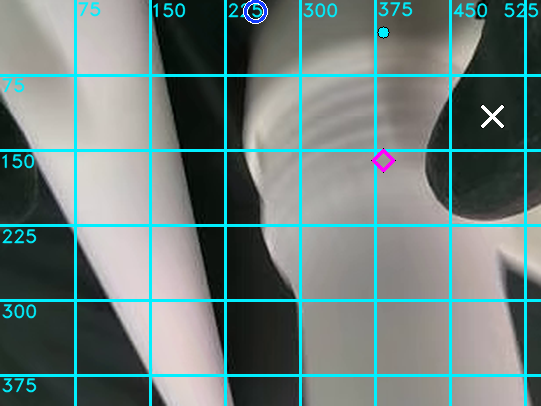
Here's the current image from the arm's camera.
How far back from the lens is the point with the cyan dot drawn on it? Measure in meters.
0.146
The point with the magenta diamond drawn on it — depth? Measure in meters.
0.130
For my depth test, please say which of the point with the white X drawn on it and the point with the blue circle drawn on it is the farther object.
point with the blue circle drawn on it
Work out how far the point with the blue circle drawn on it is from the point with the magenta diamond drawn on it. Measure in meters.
0.078
